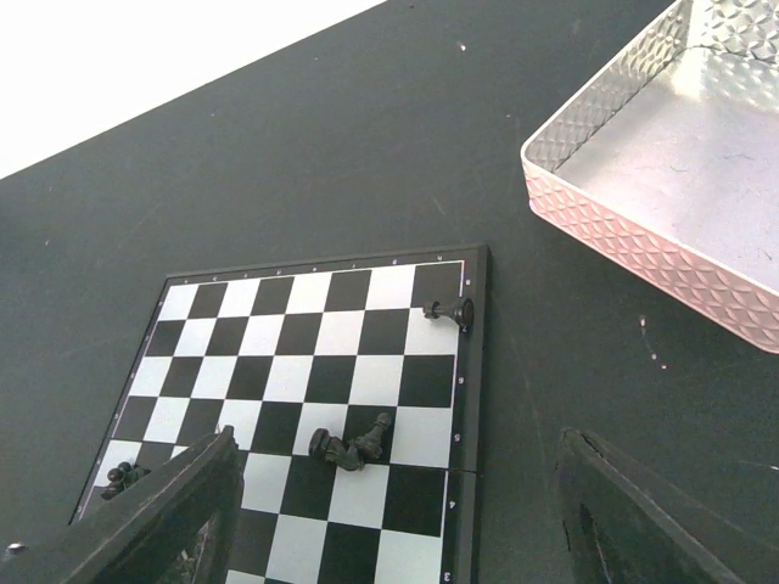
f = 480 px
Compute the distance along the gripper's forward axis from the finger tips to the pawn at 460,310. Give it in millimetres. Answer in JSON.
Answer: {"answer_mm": 169}
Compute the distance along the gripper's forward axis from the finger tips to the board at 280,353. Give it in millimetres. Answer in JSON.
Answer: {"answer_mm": 200}
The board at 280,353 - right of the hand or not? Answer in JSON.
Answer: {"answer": false}
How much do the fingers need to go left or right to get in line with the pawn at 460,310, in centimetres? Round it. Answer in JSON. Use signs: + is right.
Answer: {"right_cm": 4}
